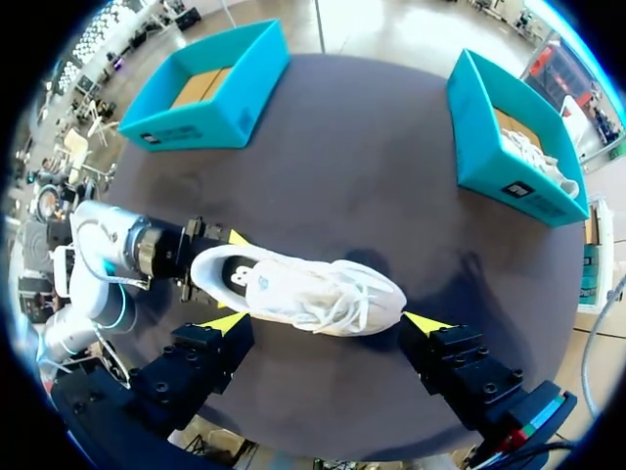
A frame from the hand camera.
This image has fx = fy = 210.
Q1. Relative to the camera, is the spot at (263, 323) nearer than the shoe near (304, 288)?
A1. No.

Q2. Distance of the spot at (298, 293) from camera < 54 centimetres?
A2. Yes.

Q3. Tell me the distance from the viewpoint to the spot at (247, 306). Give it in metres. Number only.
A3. 0.243

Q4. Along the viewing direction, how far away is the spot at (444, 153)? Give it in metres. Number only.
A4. 0.324

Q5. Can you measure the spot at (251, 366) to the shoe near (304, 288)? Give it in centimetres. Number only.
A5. 22.3

